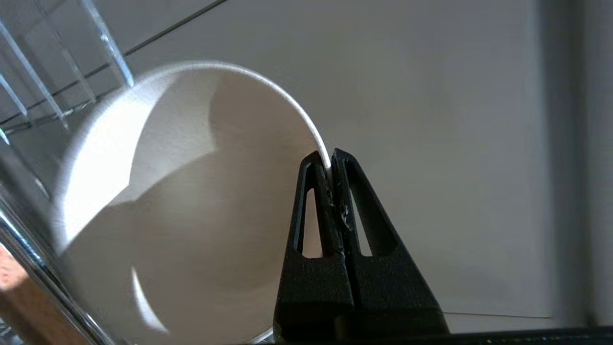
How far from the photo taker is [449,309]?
27.9 centimetres

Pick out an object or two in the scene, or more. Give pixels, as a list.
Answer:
- round white bowl (181, 206)
